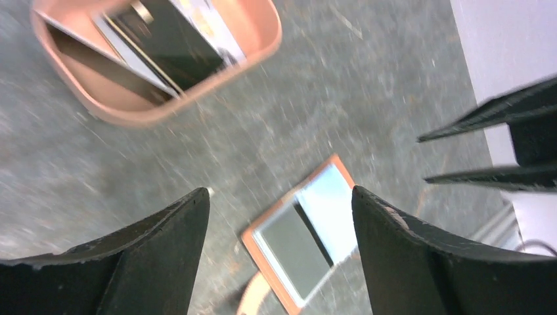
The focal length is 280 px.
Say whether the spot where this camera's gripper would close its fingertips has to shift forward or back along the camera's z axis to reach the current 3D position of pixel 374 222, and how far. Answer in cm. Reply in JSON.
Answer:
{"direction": "back", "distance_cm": 3.7}

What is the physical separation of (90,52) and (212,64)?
0.094 meters

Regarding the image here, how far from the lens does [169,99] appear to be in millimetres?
245

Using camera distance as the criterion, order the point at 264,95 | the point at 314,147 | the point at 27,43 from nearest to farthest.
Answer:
the point at 27,43 < the point at 264,95 < the point at 314,147

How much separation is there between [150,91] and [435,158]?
1.484 ft

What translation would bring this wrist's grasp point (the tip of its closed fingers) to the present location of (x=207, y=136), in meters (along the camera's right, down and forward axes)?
(-0.069, -0.039, 0.117)

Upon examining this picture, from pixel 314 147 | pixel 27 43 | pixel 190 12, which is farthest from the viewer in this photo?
pixel 314 147

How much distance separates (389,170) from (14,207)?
40.0cm

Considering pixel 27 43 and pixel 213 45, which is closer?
pixel 27 43

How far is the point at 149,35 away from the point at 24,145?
122 millimetres

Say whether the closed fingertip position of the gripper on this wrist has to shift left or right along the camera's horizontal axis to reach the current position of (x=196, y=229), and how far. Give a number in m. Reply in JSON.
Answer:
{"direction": "left", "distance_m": 0.037}

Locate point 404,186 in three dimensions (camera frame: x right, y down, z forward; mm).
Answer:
(182, 41, 425)

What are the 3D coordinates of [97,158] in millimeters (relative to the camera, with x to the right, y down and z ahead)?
(-142, 0, 215)

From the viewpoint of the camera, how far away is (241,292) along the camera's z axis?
0.262 meters

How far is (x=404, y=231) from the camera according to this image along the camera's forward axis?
0.087m

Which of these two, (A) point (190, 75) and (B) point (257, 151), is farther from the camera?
(B) point (257, 151)

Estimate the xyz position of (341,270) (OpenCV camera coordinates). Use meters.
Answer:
(0.069, 0.132, 0.334)

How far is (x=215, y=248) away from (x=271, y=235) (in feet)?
0.184

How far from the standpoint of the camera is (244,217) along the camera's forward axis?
0.901 ft

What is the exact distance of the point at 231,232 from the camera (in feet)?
0.872

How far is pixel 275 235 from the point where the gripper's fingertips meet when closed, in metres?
0.147

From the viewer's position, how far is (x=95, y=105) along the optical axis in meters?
0.185

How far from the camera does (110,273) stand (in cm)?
6.4

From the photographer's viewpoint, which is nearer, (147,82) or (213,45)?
(147,82)

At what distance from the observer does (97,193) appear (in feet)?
0.695

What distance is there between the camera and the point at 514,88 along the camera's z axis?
1.925 ft

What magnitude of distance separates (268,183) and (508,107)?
20.7 centimetres
